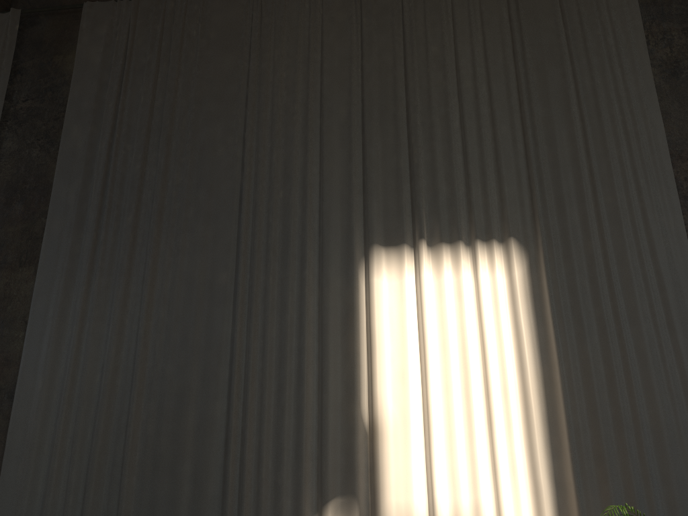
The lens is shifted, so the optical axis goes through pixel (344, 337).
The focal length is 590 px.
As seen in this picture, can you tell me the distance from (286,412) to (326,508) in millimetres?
1097

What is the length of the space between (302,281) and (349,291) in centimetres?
58

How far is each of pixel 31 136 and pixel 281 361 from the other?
505cm

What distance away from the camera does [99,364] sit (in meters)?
6.91

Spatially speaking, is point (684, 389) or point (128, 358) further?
point (128, 358)

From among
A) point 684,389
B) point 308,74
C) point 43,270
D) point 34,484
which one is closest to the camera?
point 684,389

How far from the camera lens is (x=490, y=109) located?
741 cm

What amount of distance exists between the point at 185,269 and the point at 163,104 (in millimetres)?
2556

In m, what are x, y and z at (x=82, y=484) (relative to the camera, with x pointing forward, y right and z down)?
(6.48, -2.87, 1.61)

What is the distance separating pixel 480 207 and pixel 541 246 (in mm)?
866

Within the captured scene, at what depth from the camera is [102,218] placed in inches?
297

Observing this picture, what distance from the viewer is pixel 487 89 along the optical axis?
7514 millimetres

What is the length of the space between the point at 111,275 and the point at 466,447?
469cm

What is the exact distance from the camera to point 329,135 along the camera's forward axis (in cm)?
750

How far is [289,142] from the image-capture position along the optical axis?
297 inches

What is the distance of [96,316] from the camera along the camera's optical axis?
7.04m

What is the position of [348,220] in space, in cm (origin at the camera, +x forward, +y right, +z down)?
(711, 5, -141)

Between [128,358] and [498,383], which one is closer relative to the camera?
[498,383]

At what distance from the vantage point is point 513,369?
251 inches

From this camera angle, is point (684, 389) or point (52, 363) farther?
point (52, 363)

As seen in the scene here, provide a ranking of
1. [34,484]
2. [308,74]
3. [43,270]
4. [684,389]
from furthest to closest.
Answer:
1. [308,74]
2. [43,270]
3. [34,484]
4. [684,389]

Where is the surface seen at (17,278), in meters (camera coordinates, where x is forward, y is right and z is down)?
(7.53, -4.16, -0.76)

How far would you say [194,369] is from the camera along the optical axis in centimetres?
672
